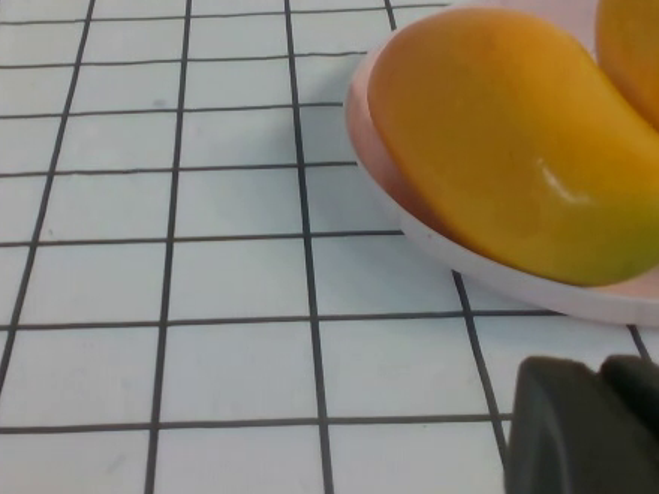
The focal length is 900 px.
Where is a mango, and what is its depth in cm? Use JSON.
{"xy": [539, 169], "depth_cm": 25.5}
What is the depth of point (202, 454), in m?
0.256
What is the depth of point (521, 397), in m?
0.104
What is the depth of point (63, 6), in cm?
45.4
